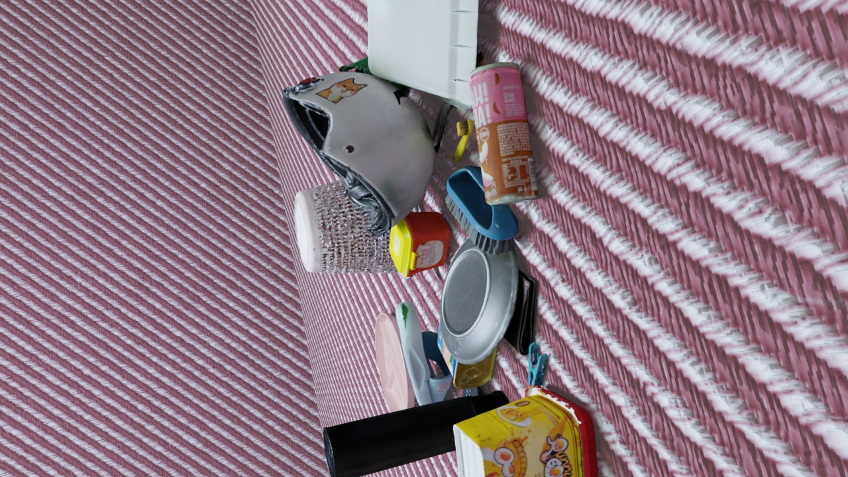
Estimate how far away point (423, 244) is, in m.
0.898
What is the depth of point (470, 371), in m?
0.823
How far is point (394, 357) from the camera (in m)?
1.275
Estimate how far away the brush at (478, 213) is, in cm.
73.9
